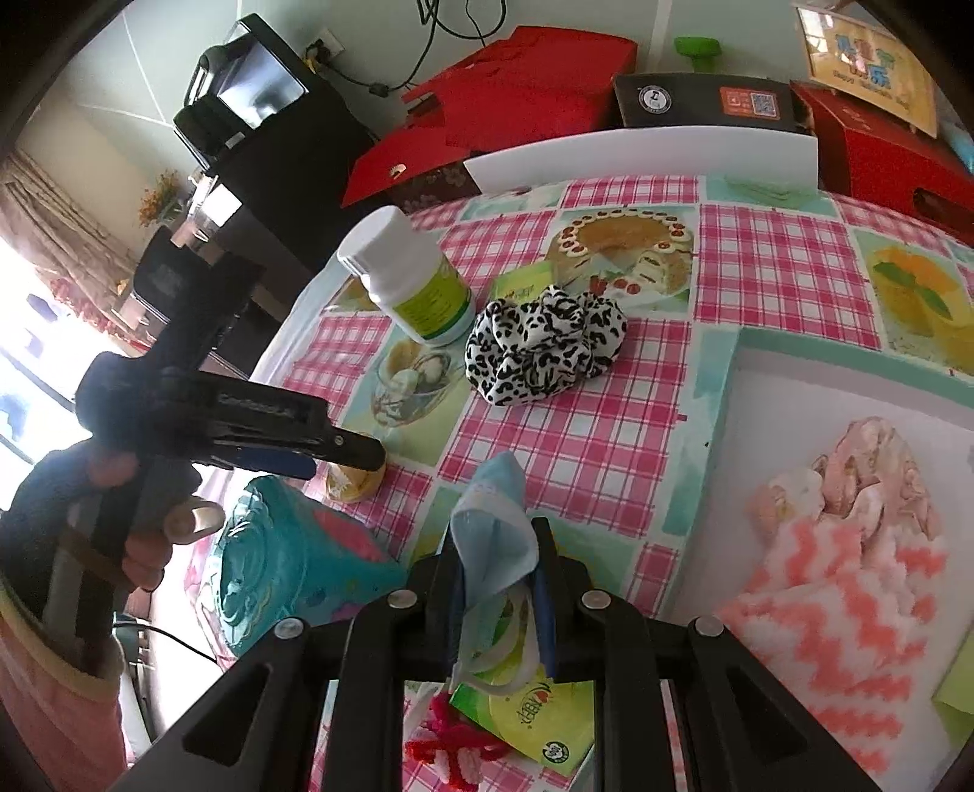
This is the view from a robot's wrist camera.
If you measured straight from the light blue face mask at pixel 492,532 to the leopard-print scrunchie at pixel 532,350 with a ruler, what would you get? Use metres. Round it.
around 0.11 m
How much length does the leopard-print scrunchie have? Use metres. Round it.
around 0.09 m
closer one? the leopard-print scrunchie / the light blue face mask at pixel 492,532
the light blue face mask
